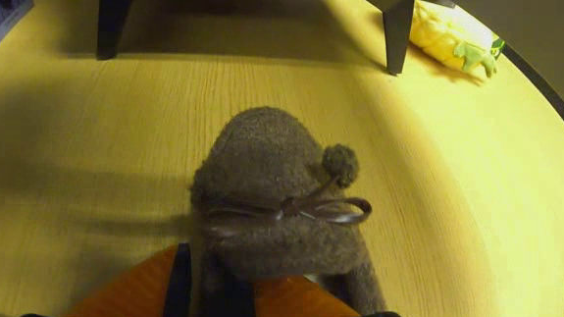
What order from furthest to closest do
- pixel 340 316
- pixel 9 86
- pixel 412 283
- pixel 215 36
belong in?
pixel 215 36, pixel 9 86, pixel 412 283, pixel 340 316

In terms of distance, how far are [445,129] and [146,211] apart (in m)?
0.28

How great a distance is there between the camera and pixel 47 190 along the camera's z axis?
0.16 m

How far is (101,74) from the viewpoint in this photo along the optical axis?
251 millimetres

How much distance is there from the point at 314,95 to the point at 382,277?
0.611 feet

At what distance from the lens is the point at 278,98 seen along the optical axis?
274 mm

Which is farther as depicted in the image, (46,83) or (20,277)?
(46,83)

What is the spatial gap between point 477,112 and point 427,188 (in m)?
0.18

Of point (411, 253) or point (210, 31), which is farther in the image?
point (210, 31)

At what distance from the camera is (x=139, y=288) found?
3.95 inches

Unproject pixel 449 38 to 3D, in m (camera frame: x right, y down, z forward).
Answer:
(0.226, -0.162, 0.350)

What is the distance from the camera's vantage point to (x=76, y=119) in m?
0.21

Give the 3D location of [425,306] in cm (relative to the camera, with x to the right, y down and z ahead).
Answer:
(9.4, 10.8, 16.7)

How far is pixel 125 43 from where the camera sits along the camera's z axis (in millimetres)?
291

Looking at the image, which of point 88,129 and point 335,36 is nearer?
point 88,129

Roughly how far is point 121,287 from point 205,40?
0.982 feet

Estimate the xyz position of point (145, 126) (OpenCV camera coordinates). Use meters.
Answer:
(-0.100, -0.026, 0.221)

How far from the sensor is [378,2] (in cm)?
28.8

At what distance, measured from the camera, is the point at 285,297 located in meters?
0.10

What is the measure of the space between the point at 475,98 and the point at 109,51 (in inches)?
17.11

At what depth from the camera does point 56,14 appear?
1.027 ft

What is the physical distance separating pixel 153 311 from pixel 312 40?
36.0 centimetres

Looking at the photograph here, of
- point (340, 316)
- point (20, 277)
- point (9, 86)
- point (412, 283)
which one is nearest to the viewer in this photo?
point (340, 316)
